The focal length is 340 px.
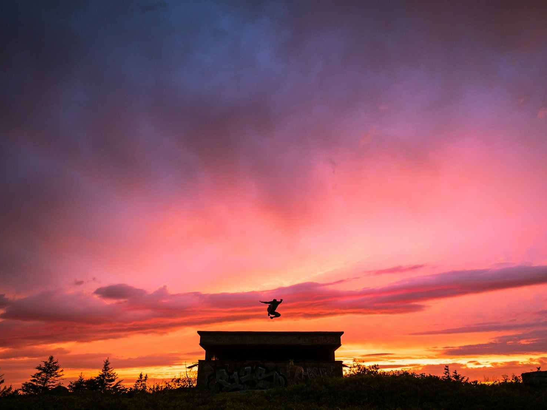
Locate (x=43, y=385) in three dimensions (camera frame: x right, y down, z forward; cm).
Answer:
(-3984, 3193, 5823)

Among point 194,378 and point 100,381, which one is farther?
point 100,381

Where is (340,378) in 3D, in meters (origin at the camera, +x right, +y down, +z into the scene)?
(5.15, 13.68, 25.69)

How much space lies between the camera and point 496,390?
71.6ft

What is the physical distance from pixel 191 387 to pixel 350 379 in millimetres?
14310

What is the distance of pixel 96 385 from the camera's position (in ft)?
180

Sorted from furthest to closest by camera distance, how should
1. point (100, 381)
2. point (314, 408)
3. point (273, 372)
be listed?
point (100, 381), point (273, 372), point (314, 408)

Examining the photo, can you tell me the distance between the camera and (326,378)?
1024 inches

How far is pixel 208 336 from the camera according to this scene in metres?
30.1

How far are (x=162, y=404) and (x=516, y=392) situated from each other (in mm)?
23283

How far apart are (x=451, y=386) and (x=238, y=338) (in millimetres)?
16868

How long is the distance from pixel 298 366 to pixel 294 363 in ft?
4.87

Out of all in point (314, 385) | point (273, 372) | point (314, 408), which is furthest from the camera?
point (273, 372)

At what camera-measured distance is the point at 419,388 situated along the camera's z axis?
22.4 meters

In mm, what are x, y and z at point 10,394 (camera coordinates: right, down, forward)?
(-20075, 14799, 25710)

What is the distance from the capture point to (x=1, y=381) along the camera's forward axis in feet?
232

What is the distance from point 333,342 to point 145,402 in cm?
1577

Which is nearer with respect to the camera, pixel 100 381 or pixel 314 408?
pixel 314 408

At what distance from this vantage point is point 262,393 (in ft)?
80.4

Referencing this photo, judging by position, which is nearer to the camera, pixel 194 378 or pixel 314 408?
pixel 314 408

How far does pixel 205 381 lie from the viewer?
29.1 metres

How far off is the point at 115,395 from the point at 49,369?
49.7m

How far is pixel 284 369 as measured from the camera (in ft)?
95.3
